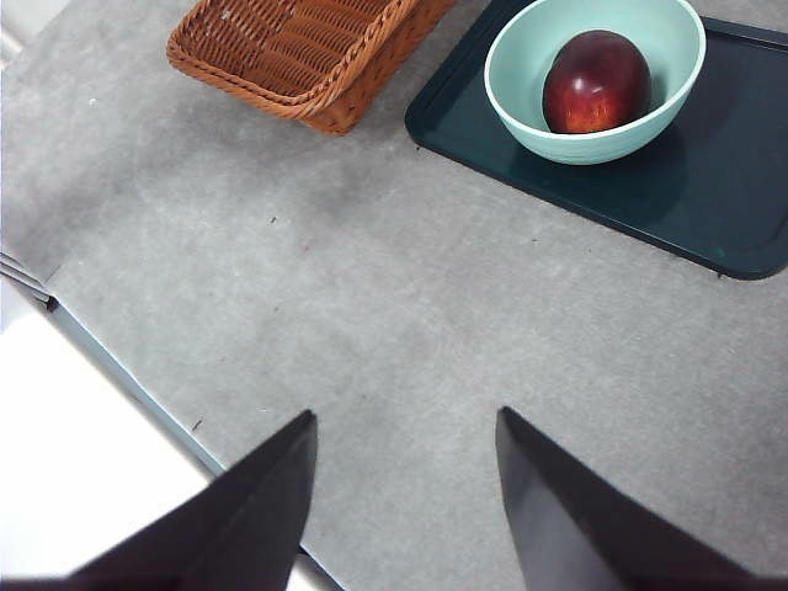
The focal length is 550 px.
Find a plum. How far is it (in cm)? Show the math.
Position in the image: (597, 81)
Edges: (546, 82), (648, 82)
Size in pixels = 648 - 546 = 102 px
Physical size ≈ 5.7 cm
Distance from the camera = focal length × physical size / size in pixels = 550 × 5.7 / 102 = 30.7 cm
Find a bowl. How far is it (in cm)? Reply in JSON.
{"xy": [517, 105], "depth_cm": 35.8}
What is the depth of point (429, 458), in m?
0.310
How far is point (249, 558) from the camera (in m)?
0.084
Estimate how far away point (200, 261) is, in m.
0.429
